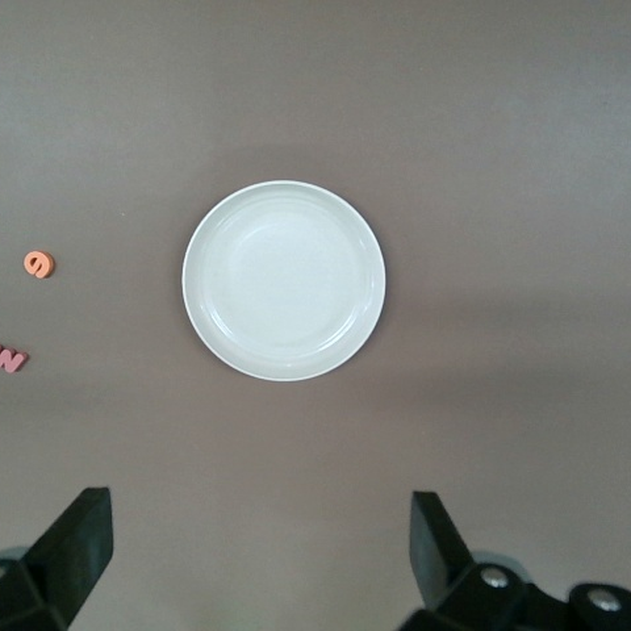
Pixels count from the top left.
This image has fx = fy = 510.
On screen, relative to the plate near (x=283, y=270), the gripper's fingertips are lower.
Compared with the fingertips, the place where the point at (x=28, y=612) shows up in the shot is lower.
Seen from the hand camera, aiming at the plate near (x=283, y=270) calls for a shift up.
